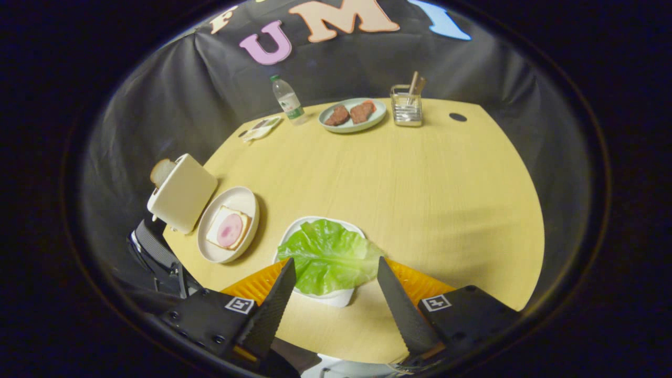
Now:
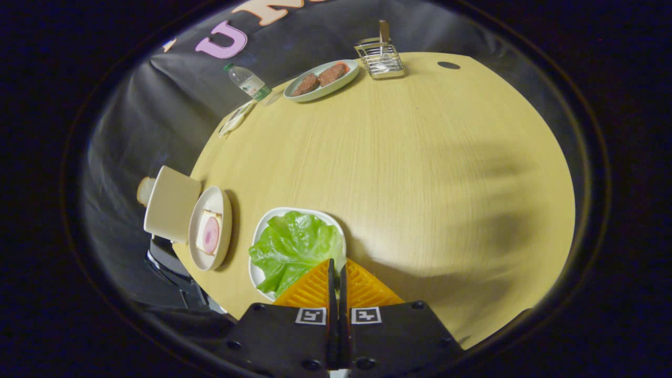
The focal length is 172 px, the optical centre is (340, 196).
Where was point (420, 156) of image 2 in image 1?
[423, 192]
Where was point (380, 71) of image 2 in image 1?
[403, 119]
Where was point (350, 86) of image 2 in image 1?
[376, 127]
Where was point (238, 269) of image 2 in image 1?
[255, 264]
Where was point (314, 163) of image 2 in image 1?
[344, 186]
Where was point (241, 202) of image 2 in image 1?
[270, 207]
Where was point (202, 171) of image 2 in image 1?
[218, 169]
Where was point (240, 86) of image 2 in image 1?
[279, 100]
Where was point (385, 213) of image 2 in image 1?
[395, 228]
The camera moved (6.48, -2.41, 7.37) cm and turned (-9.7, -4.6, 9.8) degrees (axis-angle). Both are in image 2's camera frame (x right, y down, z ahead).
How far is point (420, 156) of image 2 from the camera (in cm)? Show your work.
Same point in image 1: (423, 192)
Lens distortion: too large to triangulate
Depth ≈ 19.0 cm
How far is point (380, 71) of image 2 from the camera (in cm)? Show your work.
Same point in image 1: (403, 119)
Lens distortion: too large to triangulate
Depth ≈ 25.4 cm
